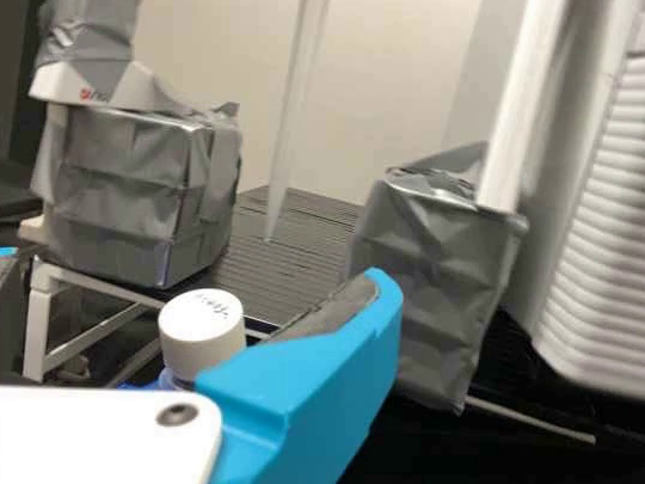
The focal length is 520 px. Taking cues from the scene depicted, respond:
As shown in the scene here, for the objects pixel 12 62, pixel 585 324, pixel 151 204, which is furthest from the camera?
pixel 12 62

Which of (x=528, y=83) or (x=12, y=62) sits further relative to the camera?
(x=12, y=62)

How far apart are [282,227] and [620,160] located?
15.62 inches

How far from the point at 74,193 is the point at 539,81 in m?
0.29

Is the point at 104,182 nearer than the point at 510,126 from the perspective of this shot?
No

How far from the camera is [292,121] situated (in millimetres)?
291

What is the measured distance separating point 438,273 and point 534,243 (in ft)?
0.25

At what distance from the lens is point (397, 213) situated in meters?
0.28

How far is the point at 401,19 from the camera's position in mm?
764

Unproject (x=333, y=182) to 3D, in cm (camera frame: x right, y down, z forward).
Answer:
(1.9, -9.8, 84.2)

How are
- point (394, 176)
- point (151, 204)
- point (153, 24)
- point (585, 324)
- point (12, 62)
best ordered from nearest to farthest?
point (585, 324) → point (394, 176) → point (151, 204) → point (153, 24) → point (12, 62)

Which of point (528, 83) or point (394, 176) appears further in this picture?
point (394, 176)

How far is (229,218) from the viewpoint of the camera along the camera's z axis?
1.406ft

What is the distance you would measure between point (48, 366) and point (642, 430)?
0.41 metres

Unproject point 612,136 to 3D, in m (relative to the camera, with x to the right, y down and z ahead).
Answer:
(0.143, -0.052, 0.253)

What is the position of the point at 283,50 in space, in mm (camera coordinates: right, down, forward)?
(-61, -304, 824)

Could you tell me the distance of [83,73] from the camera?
0.33 metres

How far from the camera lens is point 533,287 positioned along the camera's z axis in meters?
0.30

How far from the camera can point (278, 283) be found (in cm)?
42.0

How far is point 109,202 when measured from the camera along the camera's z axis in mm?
348

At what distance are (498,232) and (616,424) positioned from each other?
15.0 centimetres

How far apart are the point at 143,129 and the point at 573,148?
0.853 feet

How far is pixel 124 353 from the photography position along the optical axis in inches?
21.94
